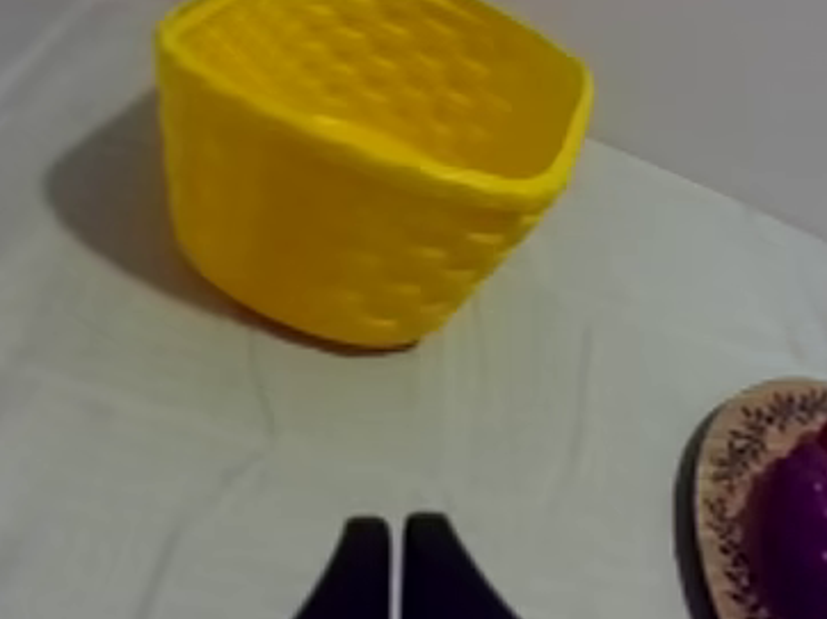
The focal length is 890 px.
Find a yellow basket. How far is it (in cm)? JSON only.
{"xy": [375, 113], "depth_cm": 54.2}
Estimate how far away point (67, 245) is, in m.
0.403
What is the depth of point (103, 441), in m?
0.333
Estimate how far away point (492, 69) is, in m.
0.506
